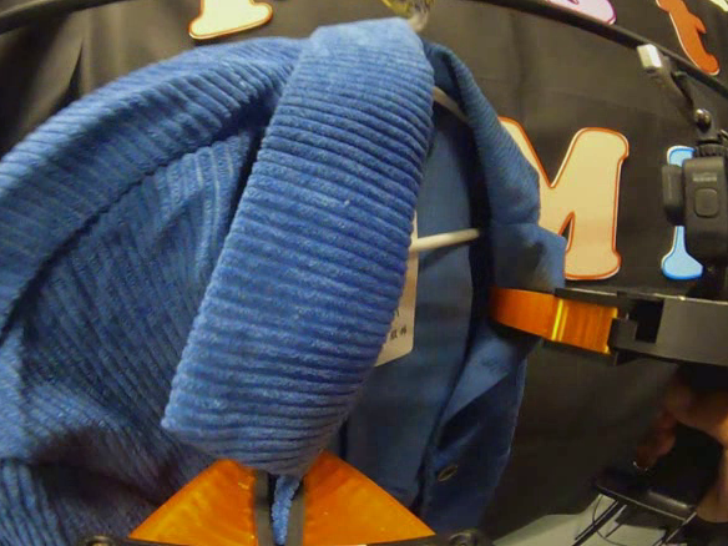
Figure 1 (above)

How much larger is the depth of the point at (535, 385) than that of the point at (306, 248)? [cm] 57 cm
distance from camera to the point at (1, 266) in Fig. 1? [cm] 6 cm
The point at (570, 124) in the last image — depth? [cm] 55 cm
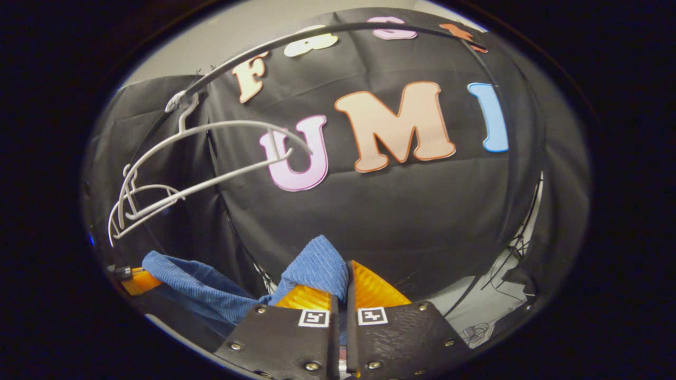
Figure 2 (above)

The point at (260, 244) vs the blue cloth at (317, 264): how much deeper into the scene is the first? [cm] 69 cm
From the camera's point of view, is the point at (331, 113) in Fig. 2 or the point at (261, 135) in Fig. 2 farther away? The point at (261, 135) in Fig. 2
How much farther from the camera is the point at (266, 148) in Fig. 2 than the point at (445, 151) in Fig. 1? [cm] 40 cm
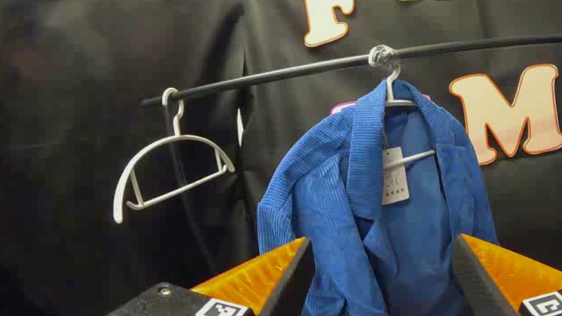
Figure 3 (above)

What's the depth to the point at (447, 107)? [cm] 66 cm
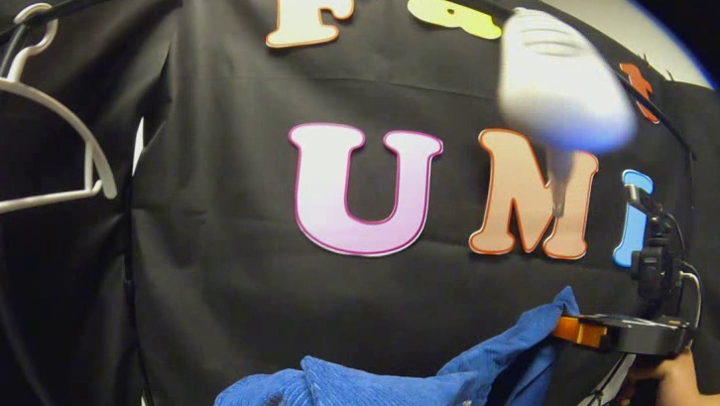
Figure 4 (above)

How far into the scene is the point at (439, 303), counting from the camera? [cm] 62 cm
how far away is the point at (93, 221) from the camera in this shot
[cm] 44 cm
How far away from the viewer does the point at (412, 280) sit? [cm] 62 cm
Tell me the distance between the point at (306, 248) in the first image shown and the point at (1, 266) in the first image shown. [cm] 7 cm
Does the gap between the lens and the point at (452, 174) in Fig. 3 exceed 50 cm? No
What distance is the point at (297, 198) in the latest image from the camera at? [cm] 62 cm
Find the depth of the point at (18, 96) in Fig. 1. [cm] 40 cm
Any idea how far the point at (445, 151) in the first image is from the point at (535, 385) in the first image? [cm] 60 cm
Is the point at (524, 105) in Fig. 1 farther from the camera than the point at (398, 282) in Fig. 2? No
